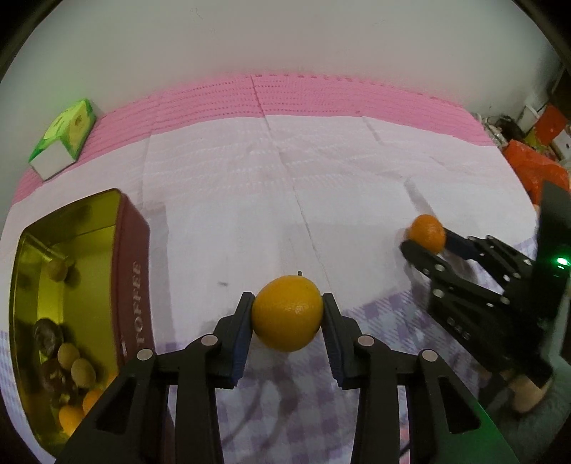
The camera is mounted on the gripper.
depth of the spot at x=297, y=332: 9.2 centimetres.
the spot at x=172, y=132 → the spot at x=296, y=241 length: 21.1 centimetres.
extra depth of the spot at x=458, y=161 over the spot at x=172, y=132: 3.8 centimetres.
camera distance the spot at x=290, y=123 minus the spot at x=213, y=381: 18.1 centimetres.
camera depth of the spot at x=198, y=235: 17.0 centimetres.
range the spot at x=198, y=235 to the spot at x=290, y=123: 17.6 centimetres.
